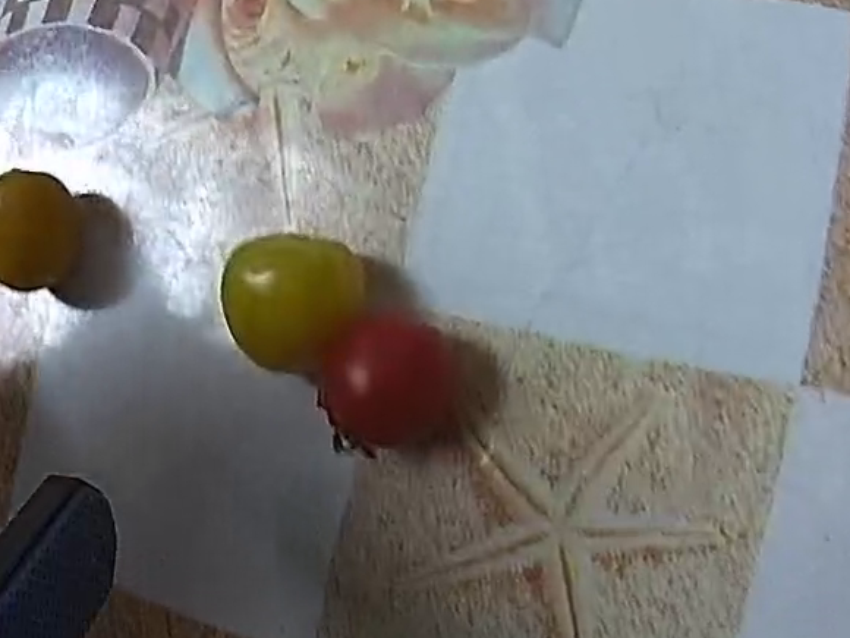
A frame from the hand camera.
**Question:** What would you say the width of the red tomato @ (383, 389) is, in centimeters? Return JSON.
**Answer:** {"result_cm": 2.0}

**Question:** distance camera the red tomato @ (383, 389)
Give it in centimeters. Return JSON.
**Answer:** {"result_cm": 12.7}

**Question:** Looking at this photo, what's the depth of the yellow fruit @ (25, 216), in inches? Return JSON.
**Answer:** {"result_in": 5.6}

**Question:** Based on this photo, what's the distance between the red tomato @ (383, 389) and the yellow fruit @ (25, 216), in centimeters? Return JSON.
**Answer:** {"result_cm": 7.2}

